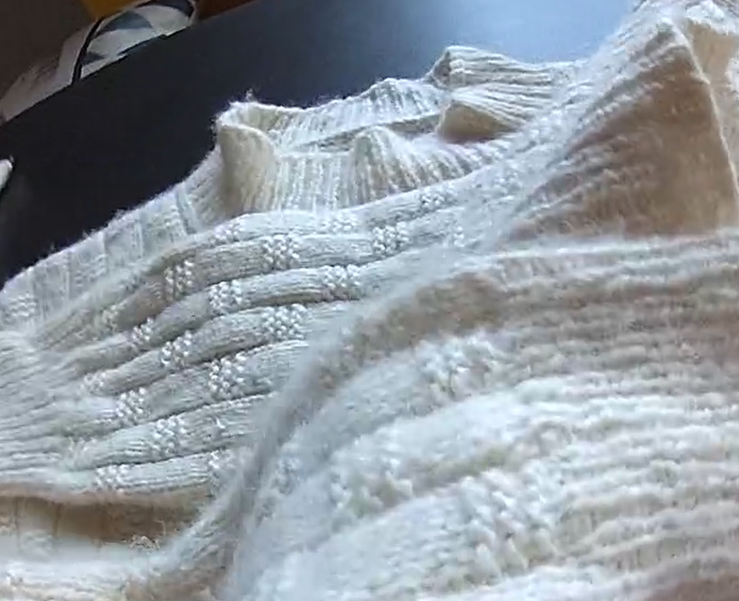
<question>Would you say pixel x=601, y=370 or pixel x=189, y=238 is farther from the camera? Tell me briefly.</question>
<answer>Probably pixel x=189, y=238.</answer>
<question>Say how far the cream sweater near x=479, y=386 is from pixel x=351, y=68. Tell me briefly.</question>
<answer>About 253 millimetres, straight-line.</answer>
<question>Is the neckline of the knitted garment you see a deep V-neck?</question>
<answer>No, the garment has a ribbed, upright collar rather than a deep V-neck.</answer>
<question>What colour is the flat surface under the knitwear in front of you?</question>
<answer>The surface is dark, nearly black, with a bluish sheen where light falls on it.</answer>
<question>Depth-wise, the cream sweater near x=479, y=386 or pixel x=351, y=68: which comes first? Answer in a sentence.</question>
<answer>The cream sweater near x=479, y=386 is closer to the camera.</answer>
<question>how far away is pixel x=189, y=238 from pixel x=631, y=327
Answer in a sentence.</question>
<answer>I get 180 millimetres.</answer>
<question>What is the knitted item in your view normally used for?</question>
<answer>Wearing to keep warm</answer>
